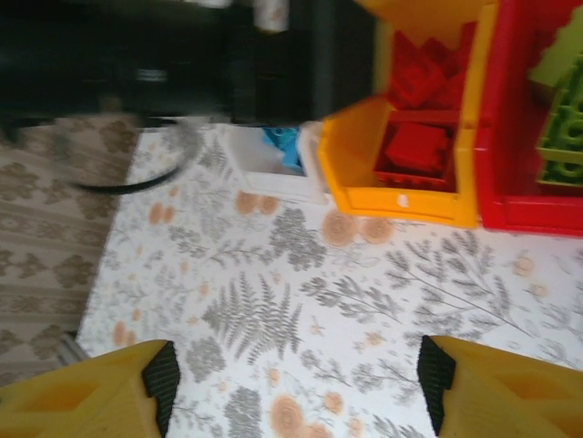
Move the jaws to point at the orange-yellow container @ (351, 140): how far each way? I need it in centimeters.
Right: 5.2 centimetres, up: 0.0 centimetres

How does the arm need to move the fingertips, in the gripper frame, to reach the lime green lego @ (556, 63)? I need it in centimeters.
Right: 17.9 centimetres, up: 6.6 centimetres, forward: 19.1 centimetres

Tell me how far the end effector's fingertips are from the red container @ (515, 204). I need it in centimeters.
19.7 centimetres

